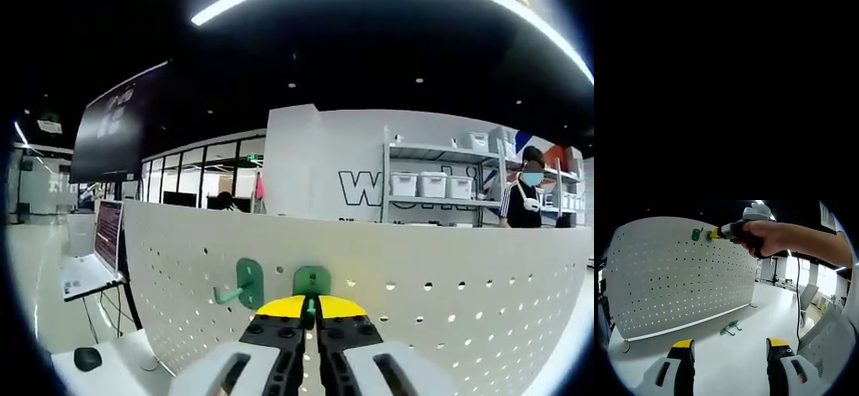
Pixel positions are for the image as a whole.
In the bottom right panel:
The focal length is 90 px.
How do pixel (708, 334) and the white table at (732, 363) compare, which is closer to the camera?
The white table at (732, 363), I think.
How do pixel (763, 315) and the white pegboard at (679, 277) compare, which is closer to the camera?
The white pegboard at (679, 277), I think.
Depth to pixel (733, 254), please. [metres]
I'd say 0.337 m.
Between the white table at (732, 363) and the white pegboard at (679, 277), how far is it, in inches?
~10.8 in
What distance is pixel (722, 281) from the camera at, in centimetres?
Maybe 34.2 cm.
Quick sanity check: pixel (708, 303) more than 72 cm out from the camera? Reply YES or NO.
NO
